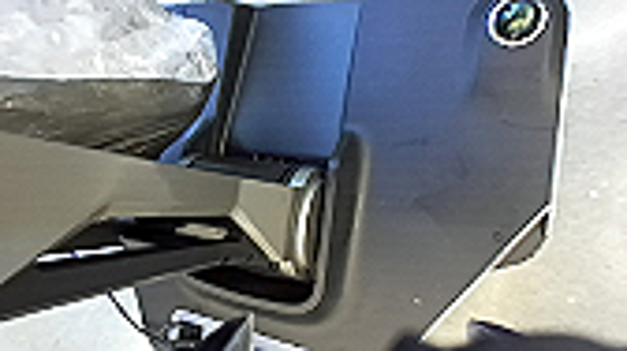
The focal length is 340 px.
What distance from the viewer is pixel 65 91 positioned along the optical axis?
24.5 cm

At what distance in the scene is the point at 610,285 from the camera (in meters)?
0.543

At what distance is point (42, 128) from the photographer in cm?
24.5

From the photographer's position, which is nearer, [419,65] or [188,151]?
[419,65]

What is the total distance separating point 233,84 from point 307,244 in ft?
0.928

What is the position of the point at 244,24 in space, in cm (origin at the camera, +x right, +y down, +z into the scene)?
(-10.5, -23.3, 51.8)

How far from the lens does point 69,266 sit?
0.179 m

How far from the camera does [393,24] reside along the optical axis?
0.410 metres

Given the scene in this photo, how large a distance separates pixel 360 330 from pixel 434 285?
10.1 cm

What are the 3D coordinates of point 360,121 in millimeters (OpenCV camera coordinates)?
(59, -67, 414)

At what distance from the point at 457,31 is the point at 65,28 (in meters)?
0.384

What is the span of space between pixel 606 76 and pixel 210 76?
62.1 centimetres

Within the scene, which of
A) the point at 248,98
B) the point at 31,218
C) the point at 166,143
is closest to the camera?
the point at 31,218

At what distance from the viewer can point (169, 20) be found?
12.77 inches

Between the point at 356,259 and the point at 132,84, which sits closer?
the point at 132,84

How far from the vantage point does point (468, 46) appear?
15.08 inches

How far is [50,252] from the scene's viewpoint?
17.2 centimetres

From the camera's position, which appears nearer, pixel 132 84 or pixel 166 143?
pixel 132 84

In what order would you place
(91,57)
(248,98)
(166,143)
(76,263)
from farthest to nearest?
(248,98), (166,143), (91,57), (76,263)

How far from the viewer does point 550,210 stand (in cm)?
33.9

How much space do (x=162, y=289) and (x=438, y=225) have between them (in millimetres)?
399

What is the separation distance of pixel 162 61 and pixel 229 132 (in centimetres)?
21.2

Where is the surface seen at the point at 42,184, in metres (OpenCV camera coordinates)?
(-0.121, 0.004, 0.151)
